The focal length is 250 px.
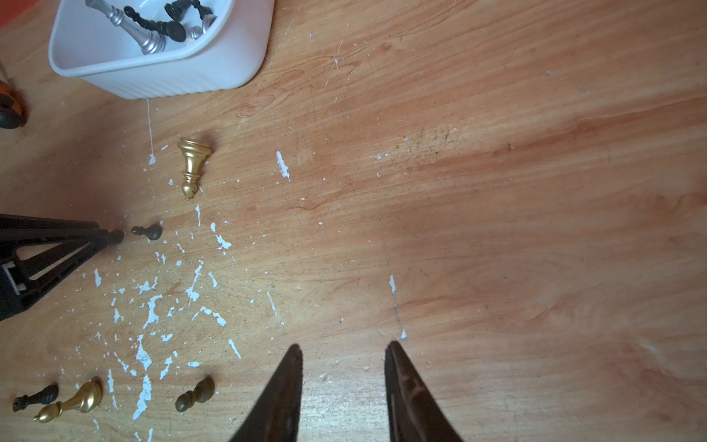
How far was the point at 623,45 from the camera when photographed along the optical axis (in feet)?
0.554

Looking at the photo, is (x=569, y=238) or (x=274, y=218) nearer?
(x=569, y=238)

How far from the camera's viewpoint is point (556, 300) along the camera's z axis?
0.158m

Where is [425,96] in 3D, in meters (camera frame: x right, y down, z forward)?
(0.066, -0.092, 0.205)

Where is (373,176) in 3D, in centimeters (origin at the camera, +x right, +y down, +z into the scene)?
(2.3, -3.1, 20.7)

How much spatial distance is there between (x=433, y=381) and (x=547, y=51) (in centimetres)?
23.7

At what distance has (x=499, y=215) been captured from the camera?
17.5cm

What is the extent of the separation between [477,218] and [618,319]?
93 millimetres

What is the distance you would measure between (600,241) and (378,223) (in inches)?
5.56

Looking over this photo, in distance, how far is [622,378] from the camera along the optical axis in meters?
0.143

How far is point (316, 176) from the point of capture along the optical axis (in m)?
0.222

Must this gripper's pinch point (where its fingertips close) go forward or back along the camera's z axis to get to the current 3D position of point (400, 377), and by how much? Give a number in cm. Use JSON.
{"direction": "back", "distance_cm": 1.8}

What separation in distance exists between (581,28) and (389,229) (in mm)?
192

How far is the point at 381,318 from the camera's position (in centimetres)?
18.7

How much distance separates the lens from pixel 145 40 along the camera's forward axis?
0.298m

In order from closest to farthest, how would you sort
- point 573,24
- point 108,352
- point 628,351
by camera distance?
1. point 628,351
2. point 573,24
3. point 108,352

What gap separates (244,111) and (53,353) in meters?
0.339

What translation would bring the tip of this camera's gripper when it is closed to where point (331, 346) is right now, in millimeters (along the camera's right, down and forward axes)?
(-11, 45, 99)

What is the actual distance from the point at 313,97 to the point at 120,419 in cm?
34.7

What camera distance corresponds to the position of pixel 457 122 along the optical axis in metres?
0.193

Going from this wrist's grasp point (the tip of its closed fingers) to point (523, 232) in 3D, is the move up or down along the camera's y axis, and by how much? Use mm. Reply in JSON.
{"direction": "up", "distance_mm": 40}

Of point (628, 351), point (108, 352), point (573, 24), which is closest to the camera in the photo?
point (628, 351)

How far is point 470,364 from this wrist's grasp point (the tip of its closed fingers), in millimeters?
117

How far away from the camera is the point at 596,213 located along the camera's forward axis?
15.9cm

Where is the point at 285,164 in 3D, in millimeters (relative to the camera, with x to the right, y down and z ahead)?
(-56, -45, 234)

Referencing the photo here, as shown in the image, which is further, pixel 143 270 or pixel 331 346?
pixel 143 270

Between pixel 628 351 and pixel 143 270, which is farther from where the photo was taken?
pixel 143 270
